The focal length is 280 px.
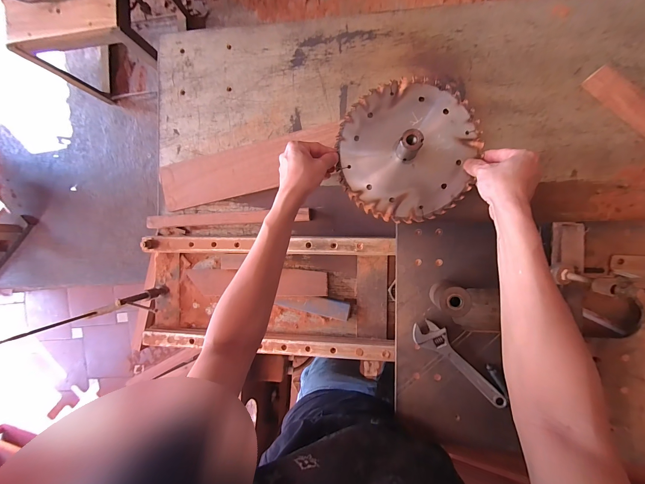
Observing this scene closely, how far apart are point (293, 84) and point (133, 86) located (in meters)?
1.44

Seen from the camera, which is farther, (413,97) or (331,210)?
(331,210)

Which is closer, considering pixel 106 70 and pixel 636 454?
pixel 636 454

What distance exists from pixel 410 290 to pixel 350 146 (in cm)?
27.7

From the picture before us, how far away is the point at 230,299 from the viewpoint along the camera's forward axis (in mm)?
378

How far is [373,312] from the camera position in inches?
22.13

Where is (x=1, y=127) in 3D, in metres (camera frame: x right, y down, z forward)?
(-1.885, -0.672, 1.633)

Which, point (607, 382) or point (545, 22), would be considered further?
point (545, 22)

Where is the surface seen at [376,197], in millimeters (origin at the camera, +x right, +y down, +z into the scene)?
(94, -77, 484)

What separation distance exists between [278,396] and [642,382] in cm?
101.9

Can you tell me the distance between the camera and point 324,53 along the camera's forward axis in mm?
570

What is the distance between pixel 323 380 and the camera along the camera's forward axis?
0.59 meters

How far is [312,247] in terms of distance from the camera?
1.804ft

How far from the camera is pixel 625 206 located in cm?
49.4

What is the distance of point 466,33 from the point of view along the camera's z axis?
0.53 metres

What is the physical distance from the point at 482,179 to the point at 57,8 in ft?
5.23

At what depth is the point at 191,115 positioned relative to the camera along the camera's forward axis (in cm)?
61.5

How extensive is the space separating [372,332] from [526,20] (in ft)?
2.15

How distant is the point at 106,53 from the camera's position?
1539 mm

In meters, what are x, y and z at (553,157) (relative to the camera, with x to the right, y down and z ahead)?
(0.423, -0.155, 0.509)

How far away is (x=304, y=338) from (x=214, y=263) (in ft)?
0.84

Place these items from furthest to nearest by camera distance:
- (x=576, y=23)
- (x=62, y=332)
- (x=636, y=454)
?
(x=62, y=332) → (x=576, y=23) → (x=636, y=454)

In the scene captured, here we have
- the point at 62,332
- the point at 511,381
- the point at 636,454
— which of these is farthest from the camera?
the point at 62,332
